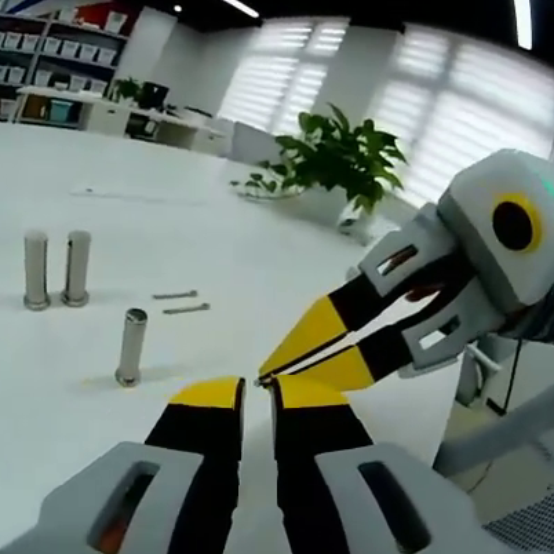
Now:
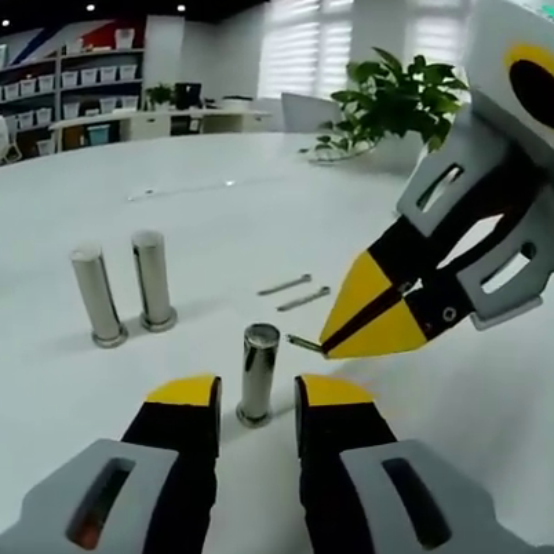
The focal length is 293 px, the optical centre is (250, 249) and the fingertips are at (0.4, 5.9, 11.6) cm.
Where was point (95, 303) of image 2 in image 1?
[33, 275]
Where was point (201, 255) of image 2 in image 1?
[122, 255]
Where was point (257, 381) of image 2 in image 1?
[129, 349]
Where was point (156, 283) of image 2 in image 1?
[79, 270]
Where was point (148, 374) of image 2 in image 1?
[63, 341]
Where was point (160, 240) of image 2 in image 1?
[89, 239]
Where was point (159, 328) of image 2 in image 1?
[73, 304]
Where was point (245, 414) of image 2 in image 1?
[121, 376]
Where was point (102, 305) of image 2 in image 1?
[38, 277]
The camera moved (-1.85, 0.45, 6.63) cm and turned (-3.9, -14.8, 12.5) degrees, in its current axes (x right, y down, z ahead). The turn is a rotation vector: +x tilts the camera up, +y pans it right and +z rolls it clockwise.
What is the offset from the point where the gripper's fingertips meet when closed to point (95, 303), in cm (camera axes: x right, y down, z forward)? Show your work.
Match in image 1: (33, 275)
Lens distortion: too large to triangulate
Estimated depth ≈ 15.4 cm
Right of the camera ≈ -9.2 cm
Down from the camera ≈ 3.3 cm
Offset = (right, down, depth) - fingertips = (-9.2, 3.3, 15.4) - (0.4, 5.9, 11.6) = (-9.6, -2.6, 3.8) cm
Between the fingers? no
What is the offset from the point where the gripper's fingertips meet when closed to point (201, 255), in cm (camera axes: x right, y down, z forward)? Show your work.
Match in image 1: (122, 255)
Lens distortion: small
With the camera's turn undone = (122, 255) rotated by (3.9, 14.8, -12.5) degrees = (206, 253)
Disparity in x = 206 - 201 = 5 px, too small to triangulate
Estimated depth ≈ 27.6 cm
Right of the camera = (x - centre x) × depth / focal length = (201 - 250) × 27.6 / 293 = -4.6 cm
Down from the camera = (y - centre y) × depth / focal length = (255 - 249) × 27.6 / 293 = 0.6 cm
Offset = (right, down, depth) - fingertips = (-4.6, 0.6, 27.6) - (0.4, 5.9, 11.6) = (-5.0, -5.3, 16.0) cm
Between the fingers? no
